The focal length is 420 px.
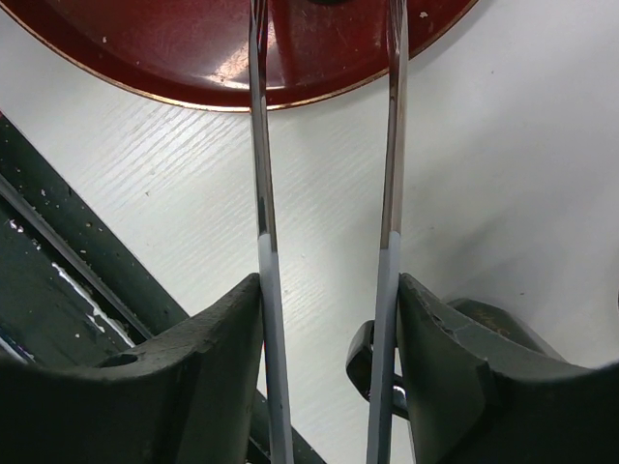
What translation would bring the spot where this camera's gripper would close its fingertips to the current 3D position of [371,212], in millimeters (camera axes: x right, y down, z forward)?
(29, -29, 93)

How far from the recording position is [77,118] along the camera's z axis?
0.787 feet

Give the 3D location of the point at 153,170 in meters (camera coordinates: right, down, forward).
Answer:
(-0.089, -0.035, 0.244)

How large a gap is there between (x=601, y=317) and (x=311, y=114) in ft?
0.709

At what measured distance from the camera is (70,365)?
277 millimetres

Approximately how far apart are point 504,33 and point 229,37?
14.4 centimetres

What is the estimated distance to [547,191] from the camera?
0.232 m

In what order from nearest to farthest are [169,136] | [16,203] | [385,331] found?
[385,331] < [169,136] < [16,203]

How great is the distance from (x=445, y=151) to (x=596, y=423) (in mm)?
209

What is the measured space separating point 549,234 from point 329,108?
148 millimetres

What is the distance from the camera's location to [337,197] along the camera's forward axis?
0.791 feet

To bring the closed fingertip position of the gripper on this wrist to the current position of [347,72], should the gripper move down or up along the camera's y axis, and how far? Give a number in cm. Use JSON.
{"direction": "up", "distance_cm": 10.1}

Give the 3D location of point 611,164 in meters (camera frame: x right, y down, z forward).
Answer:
(0.172, -0.038, 0.226)

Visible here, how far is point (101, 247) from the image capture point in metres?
0.263

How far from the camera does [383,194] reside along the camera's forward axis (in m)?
0.239

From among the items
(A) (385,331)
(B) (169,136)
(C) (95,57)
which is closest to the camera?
(A) (385,331)

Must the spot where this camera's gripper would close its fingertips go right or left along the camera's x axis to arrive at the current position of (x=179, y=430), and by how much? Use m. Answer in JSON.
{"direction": "left", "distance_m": 0.027}

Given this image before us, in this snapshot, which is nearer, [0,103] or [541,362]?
[541,362]

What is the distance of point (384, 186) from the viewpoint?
0.230 m

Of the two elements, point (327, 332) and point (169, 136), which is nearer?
point (169, 136)

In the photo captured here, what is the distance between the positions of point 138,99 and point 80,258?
0.349 ft

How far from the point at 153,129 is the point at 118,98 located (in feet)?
0.080

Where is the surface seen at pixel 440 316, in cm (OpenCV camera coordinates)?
(3.1, 2.0, 9.8)

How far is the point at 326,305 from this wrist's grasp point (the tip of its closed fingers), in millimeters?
112

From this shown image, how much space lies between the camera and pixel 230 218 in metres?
0.248

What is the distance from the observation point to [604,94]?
0.713 ft

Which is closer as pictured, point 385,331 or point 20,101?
point 385,331
